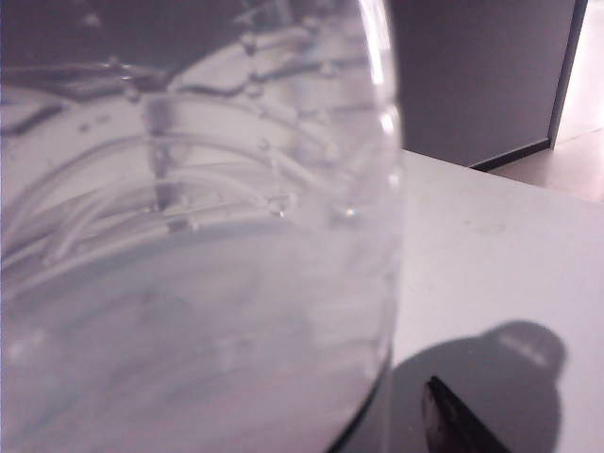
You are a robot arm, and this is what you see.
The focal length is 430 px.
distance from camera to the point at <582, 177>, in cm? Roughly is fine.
199 centimeters from the camera.
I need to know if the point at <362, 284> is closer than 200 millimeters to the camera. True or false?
false
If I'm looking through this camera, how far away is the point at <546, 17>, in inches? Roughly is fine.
Estimated at 69 inches.
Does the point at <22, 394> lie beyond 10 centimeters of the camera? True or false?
true
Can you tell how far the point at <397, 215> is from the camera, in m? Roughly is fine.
It's 0.33 meters away.
